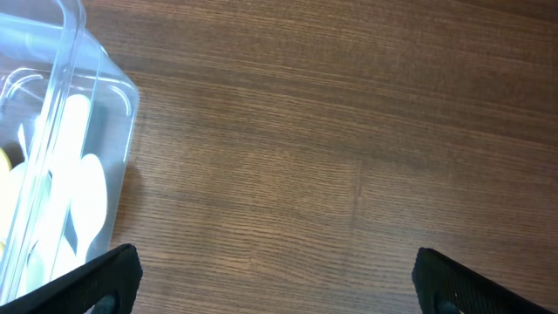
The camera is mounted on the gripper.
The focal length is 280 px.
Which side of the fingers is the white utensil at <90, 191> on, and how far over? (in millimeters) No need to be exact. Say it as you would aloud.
One hundred thirty-two millimetres to the left.
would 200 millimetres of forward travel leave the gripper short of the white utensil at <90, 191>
No.
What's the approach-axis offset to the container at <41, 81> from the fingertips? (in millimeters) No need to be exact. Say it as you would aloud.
One hundred fifty-eight millimetres.
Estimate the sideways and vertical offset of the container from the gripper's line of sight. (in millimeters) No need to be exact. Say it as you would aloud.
One hundred ninety-one millimetres to the left; thirty-two millimetres up.
